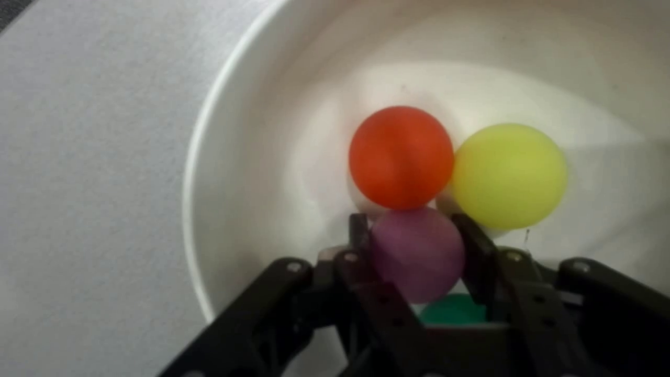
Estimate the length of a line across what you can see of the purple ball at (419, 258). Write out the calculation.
Physical size ~ 3.5 cm
Opposite edges: (414, 210), (425, 303)
Apparent size = sqrt((425 - 414)**2 + (303 - 210)**2) = 94 px
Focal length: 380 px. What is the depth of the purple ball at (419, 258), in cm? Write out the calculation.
Depth = focal length * physical size / apparent size = 380 * 3.5 / 94 = 14.1 cm
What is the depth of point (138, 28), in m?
0.181
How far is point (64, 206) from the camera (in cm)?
21.2
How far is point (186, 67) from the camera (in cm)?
18.3
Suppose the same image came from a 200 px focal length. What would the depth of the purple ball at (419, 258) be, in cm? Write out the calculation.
Depth = focal length * physical size / apparent size = 200 * 3.5 / 94 = 7.4 cm
